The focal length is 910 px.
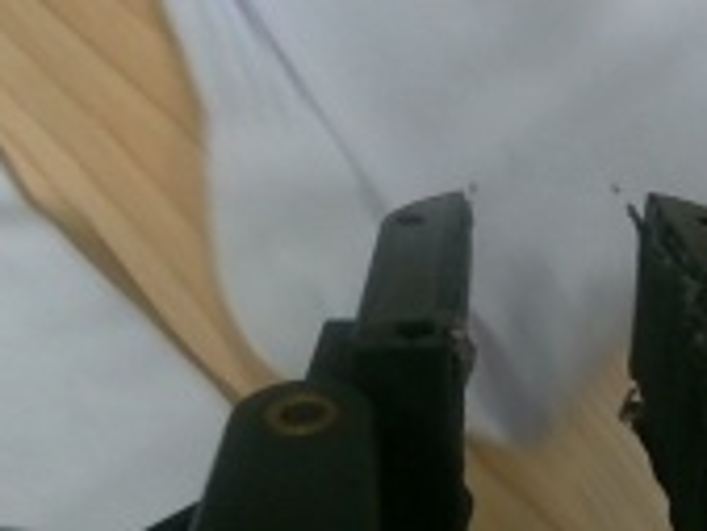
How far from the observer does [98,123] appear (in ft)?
0.510

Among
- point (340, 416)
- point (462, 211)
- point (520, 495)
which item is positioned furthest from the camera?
point (520, 495)

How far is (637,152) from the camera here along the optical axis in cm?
15.8

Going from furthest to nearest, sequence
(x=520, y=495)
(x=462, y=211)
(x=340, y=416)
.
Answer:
(x=520, y=495) > (x=462, y=211) > (x=340, y=416)

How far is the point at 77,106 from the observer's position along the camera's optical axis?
0.156m

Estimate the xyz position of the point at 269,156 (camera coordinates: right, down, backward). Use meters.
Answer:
(-0.014, -0.018, -0.156)

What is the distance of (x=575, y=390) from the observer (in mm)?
152

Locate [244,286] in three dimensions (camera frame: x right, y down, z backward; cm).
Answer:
(-1.7, 0.3, -15.3)

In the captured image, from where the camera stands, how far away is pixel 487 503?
15.0 cm

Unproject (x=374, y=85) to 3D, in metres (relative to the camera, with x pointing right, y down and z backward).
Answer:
(0.004, -0.031, -0.158)

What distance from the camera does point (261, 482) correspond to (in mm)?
66

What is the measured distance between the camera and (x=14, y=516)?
14.4 centimetres

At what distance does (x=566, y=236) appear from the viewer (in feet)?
0.509

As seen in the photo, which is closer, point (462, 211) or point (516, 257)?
point (462, 211)

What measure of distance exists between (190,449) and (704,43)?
4.52 inches

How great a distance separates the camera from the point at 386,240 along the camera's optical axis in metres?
0.097

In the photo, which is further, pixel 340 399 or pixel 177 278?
pixel 177 278

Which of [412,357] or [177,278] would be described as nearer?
[412,357]

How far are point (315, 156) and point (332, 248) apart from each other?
1.6cm

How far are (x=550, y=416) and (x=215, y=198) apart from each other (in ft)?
0.220

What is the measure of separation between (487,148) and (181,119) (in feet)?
0.171

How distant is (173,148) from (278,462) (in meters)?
0.096

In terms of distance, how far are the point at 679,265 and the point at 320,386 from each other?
3.9cm
